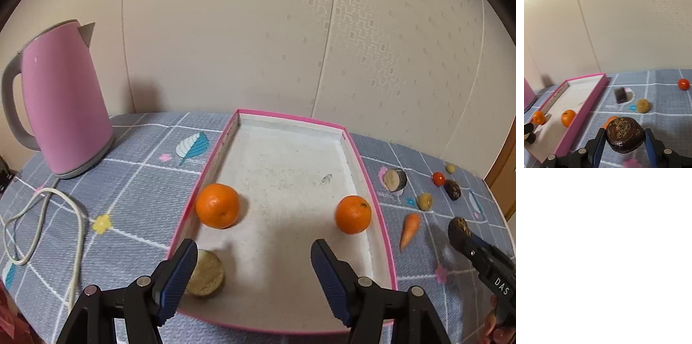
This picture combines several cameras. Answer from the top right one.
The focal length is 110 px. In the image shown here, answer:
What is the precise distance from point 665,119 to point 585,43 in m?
0.35

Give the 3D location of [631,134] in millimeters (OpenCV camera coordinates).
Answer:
(23, 50, 95)

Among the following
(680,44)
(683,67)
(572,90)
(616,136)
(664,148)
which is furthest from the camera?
(572,90)

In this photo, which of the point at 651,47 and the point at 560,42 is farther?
the point at 560,42

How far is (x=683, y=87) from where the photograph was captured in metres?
0.20

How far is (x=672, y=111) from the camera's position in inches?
6.61

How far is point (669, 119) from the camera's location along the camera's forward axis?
0.507 ft

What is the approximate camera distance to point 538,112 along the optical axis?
25.8 cm

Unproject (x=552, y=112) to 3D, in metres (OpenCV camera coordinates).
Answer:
(-0.179, 0.082, 0.297)

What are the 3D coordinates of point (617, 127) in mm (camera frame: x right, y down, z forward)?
(10, 45, 105)

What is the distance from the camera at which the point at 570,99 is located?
324 mm

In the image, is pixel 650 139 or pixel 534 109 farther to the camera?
pixel 534 109

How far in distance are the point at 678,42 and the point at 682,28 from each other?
0.05m

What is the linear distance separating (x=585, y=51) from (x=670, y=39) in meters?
0.29

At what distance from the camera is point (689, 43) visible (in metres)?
0.24

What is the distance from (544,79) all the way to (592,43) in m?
0.39

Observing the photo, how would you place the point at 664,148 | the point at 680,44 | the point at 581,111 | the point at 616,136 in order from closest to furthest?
the point at 664,148 < the point at 616,136 < the point at 581,111 < the point at 680,44

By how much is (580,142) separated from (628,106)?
12.5cm

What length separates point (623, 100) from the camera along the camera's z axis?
0.746 feet

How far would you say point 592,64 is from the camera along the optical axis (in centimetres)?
40.4

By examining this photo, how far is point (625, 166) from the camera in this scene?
0.11 meters

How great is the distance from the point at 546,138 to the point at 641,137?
0.778ft

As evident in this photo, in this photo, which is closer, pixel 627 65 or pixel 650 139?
pixel 650 139
